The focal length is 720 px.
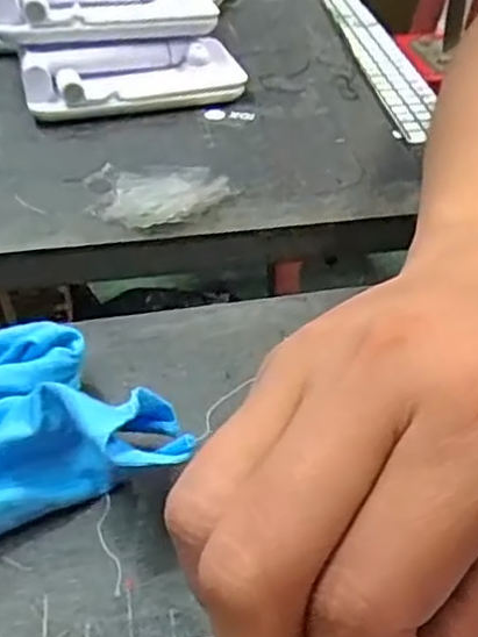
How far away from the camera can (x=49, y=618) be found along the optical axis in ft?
0.56

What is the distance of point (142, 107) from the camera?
0.38 m

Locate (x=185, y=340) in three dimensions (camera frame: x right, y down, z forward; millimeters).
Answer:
(-18, 8, 249)

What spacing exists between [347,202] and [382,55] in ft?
0.55

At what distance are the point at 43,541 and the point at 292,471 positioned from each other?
0.10 m

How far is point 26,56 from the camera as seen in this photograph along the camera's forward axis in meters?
0.38

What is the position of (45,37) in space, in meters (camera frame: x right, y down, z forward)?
(-0.093, -0.135, 0.377)

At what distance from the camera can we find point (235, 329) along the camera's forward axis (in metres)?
0.25

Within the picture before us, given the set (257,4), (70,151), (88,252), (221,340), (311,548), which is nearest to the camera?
(311,548)

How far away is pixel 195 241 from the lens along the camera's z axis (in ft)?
0.98

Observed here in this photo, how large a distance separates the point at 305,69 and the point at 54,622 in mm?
343

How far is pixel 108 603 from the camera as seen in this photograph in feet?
0.57

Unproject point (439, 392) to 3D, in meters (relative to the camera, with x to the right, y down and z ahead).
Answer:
(0.035, 0.013, 0.122)

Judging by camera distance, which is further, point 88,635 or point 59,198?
point 59,198

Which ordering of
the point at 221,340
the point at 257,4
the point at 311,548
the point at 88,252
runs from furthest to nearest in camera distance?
the point at 257,4, the point at 88,252, the point at 221,340, the point at 311,548

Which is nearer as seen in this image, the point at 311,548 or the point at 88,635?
the point at 311,548

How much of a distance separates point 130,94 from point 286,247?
0.13m

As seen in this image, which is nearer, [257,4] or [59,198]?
[59,198]

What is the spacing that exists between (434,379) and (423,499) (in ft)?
0.07

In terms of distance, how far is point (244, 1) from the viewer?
519mm

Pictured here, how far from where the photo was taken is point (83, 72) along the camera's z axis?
38.3 centimetres

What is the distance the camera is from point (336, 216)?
303 mm

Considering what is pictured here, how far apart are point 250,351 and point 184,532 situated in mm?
117
